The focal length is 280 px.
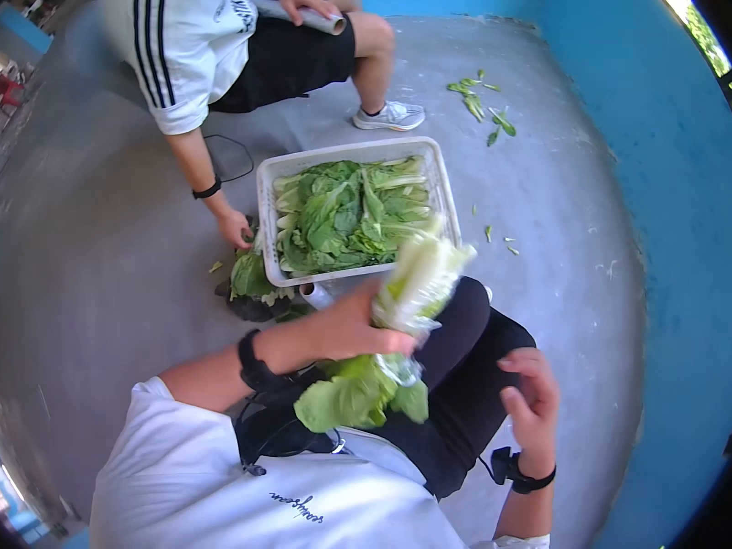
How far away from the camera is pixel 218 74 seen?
0.445 m

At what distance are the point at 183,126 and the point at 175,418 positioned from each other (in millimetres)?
481

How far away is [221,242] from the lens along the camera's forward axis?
1.000 m

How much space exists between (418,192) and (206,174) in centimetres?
61.9

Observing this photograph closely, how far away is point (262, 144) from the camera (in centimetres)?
85.8

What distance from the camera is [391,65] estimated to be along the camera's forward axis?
63.1cm

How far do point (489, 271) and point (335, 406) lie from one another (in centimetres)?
91.4

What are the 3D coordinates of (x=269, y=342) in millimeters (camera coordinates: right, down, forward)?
(-100, 72, 278)

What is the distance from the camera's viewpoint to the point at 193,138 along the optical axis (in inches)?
17.11

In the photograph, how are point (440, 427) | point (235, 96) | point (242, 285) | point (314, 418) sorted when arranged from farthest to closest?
point (242, 285) > point (235, 96) > point (440, 427) > point (314, 418)

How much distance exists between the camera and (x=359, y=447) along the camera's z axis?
0.373 m

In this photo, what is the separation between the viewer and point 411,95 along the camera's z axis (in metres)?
1.057

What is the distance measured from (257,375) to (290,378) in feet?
0.143

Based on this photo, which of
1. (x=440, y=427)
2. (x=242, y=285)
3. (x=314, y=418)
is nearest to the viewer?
(x=314, y=418)

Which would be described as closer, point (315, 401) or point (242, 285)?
point (315, 401)

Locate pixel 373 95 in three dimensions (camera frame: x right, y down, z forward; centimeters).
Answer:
(3.4, -57.6, 78.3)

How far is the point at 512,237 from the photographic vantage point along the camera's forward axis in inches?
41.97

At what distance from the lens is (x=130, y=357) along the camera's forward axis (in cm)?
96.7

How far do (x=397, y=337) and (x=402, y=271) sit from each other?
6.2 cm

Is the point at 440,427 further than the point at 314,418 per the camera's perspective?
Yes

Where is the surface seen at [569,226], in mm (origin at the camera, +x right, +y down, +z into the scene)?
(1002, -218, 1105)

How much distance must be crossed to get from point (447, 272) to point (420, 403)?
0.550ft
